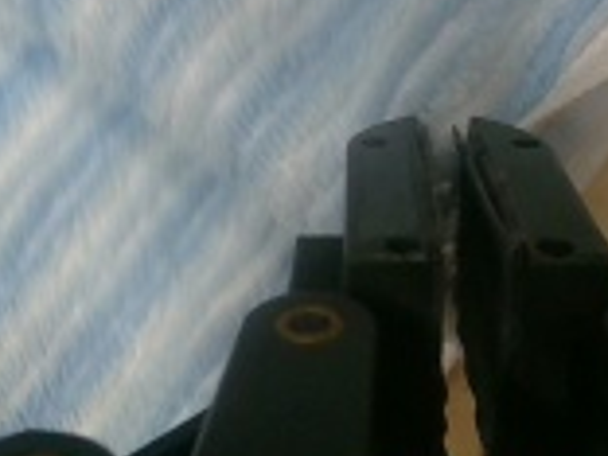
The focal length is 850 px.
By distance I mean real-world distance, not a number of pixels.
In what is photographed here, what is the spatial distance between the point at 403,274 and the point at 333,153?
0.049 metres

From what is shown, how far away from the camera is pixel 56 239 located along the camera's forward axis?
5.12 inches

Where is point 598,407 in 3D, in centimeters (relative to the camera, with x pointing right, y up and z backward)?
(2.6, -1.6, -7.5)

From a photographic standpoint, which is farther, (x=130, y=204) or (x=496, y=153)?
(x=130, y=204)

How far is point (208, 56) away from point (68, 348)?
0.048m

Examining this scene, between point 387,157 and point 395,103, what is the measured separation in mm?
31

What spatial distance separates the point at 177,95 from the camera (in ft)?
0.426

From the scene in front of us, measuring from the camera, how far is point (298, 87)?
128 millimetres

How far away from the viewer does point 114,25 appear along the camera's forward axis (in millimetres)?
132

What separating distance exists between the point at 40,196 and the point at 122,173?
0.51 inches

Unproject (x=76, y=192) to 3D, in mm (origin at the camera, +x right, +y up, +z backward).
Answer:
(-34, 6, -131)

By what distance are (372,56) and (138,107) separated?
37 millimetres

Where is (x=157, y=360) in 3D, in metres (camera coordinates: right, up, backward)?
(-0.020, -0.018, -0.122)

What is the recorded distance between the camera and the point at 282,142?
0.126 metres

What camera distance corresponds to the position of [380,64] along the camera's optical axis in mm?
125

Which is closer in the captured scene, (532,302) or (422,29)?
(532,302)

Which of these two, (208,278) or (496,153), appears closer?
(496,153)

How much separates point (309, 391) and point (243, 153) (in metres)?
0.066

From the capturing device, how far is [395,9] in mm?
127

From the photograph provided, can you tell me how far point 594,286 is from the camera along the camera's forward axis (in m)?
0.076

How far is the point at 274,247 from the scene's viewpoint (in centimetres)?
12.3
